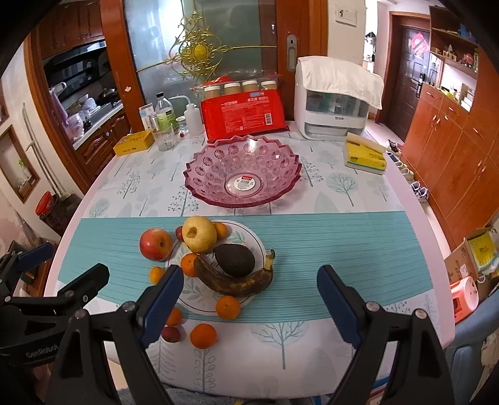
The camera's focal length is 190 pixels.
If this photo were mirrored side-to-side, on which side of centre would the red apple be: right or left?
Right.

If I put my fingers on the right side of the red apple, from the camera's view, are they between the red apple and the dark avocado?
Yes.

